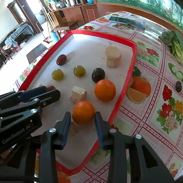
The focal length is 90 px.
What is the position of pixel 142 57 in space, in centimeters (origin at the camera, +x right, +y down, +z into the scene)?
(13.4, -8.7, 18.4)

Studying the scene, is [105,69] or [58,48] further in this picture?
[58,48]

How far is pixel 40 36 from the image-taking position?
81.98 inches

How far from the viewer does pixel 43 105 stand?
99 millimetres

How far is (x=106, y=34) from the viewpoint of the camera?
0.630 ft

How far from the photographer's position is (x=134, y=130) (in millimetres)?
123

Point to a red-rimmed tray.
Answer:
[125,79]

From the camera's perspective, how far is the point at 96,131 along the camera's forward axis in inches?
5.01

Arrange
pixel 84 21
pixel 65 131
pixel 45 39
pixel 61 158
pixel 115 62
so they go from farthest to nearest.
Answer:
pixel 45 39 → pixel 84 21 → pixel 115 62 → pixel 61 158 → pixel 65 131

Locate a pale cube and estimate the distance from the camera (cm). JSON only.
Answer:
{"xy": [78, 94], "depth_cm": 13.4}

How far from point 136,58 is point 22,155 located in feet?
0.845

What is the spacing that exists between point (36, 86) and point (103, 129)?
7.25 inches

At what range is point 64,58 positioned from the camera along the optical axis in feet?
0.622

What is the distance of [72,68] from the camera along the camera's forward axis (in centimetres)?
18.7

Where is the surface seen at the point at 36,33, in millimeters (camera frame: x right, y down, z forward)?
(-2113, -2370, 2373)

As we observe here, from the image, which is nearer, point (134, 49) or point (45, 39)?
point (134, 49)

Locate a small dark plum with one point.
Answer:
[178,86]

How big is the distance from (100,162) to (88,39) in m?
0.298

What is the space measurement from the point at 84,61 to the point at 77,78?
0.050 m

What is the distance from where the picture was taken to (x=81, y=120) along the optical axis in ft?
0.344
